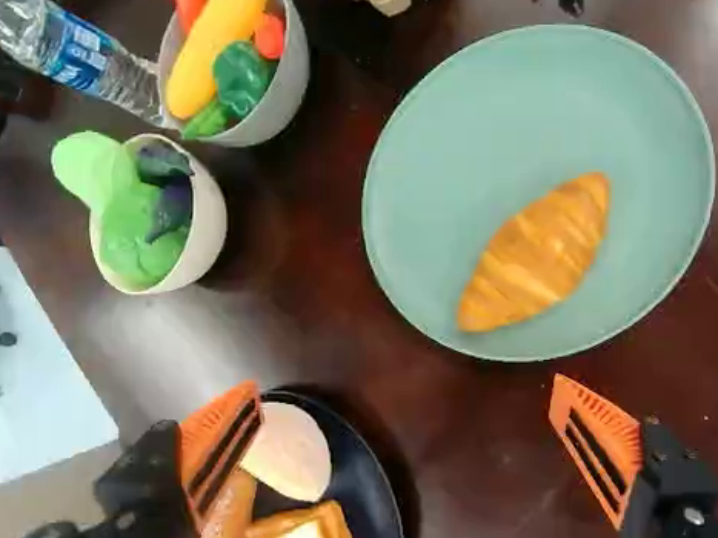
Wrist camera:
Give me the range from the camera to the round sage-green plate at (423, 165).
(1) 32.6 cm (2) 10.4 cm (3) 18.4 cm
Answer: (1) 32.6 cm
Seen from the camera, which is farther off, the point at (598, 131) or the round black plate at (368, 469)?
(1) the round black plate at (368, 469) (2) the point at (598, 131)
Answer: (1) the round black plate at (368, 469)
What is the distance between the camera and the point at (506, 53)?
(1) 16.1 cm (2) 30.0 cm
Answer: (2) 30.0 cm
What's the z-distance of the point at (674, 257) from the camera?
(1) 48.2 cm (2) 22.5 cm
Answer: (2) 22.5 cm
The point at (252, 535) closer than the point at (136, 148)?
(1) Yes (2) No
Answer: (1) Yes
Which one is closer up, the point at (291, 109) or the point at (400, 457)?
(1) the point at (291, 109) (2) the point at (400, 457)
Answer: (2) the point at (400, 457)
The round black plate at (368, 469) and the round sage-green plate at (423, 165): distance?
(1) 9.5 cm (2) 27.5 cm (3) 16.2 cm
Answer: (2) 27.5 cm
